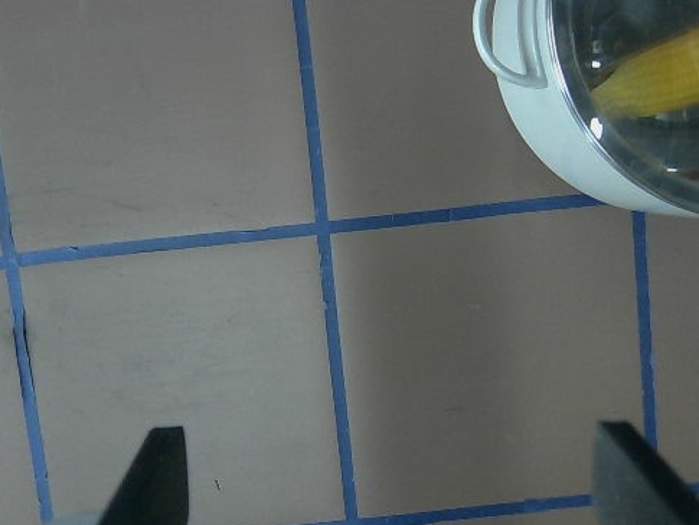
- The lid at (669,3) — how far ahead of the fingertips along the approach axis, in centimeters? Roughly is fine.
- Around 31 centimeters to go.
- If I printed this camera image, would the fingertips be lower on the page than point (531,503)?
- No.
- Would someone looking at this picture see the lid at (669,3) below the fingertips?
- No.
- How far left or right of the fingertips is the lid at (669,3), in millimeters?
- Just about 215 millimeters right.
